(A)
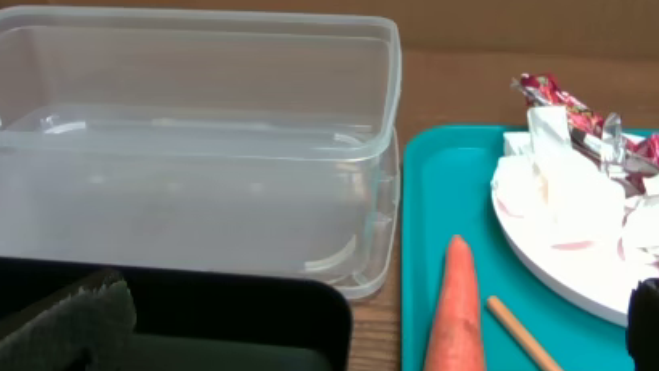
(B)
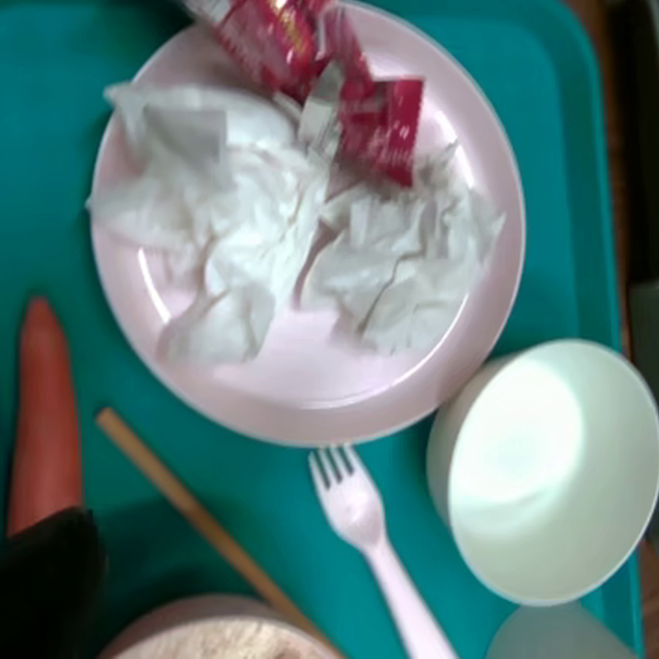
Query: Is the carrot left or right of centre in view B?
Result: left
